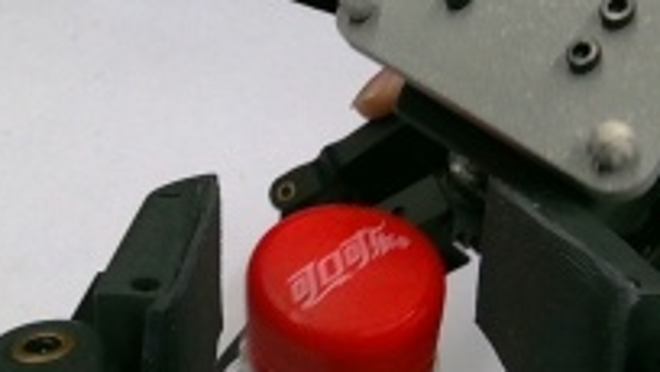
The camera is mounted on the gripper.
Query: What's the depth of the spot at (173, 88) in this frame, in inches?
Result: About 18.7 in.
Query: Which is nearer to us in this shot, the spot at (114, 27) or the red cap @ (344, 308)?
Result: The red cap @ (344, 308).
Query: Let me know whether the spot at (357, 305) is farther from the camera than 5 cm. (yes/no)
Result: Yes.
